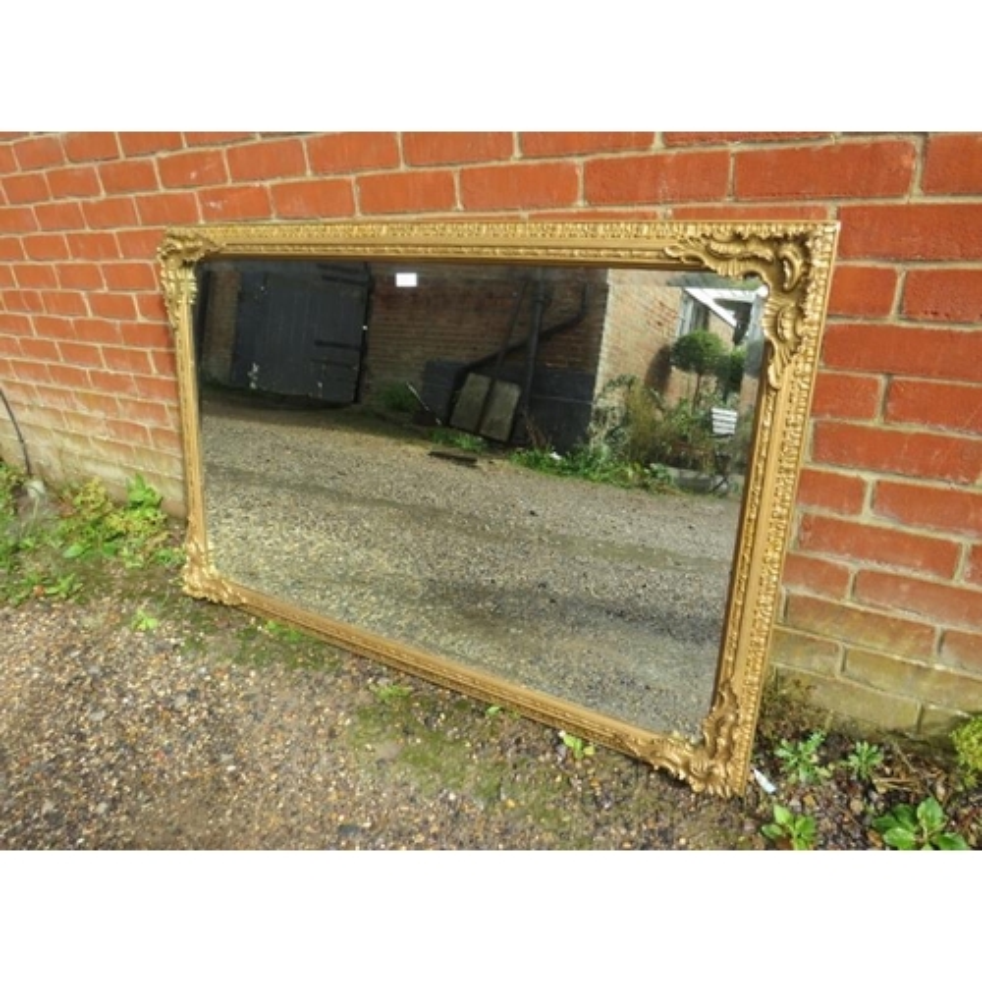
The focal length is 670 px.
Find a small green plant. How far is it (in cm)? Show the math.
Location: (918, 827)
Opposite edges: (872, 821), (967, 843)
Apparent size = √((967 − 872)² + (843 − 821)²) = 98 px
Real size ≈ 12.1 cm
Distance from the camera = focal length × real size ÷ apparent size = 670 × 12.1 ÷ 98 = 82.7 cm
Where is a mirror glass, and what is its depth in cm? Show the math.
Location: (503, 462)
Opposite edges: (179, 338), (780, 556)
Apparent size = √((780 − 179)² + (556 − 338)²) = 639 px
Real size ≈ 92.9 cm
Distance from the camera = focal length × real size ÷ apparent size = 670 × 92.9 ÷ 639 = 97.4 cm
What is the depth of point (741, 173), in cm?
79.3
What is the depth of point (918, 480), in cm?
81.5
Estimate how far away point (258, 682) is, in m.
1.12
